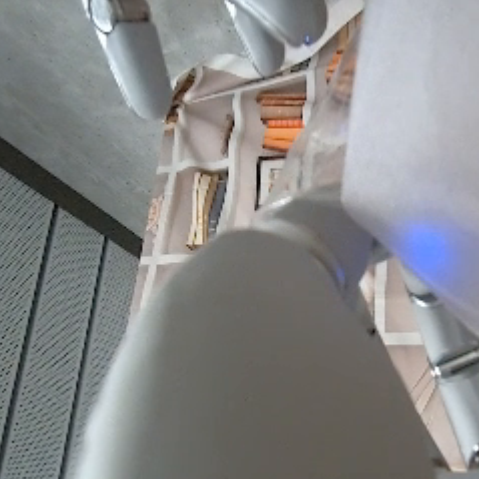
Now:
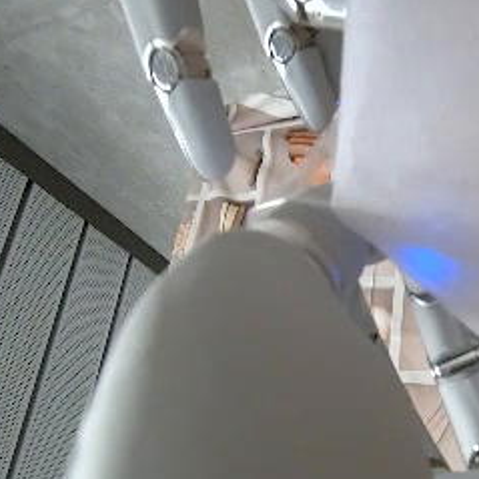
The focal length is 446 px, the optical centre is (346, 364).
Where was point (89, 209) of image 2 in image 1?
[60, 193]
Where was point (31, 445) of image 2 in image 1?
[16, 443]
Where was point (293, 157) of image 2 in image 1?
[265, 120]
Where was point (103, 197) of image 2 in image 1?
[71, 178]
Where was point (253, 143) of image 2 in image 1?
[222, 107]
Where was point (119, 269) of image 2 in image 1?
[94, 255]
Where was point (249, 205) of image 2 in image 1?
[223, 175]
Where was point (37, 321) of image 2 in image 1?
[12, 311]
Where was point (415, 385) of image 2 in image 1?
[403, 347]
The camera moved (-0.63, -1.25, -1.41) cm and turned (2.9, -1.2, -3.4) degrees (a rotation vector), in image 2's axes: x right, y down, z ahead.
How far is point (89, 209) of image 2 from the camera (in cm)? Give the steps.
Same point in image 1: (60, 193)
Lens distortion: small, but non-square pixels can throw off triangulation
Estimated depth ≈ 148.8 cm
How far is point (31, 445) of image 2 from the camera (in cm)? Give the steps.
Same point in image 1: (16, 443)
Lens distortion: small, but non-square pixels can throw off triangulation
Estimated depth ≈ 128.1 cm
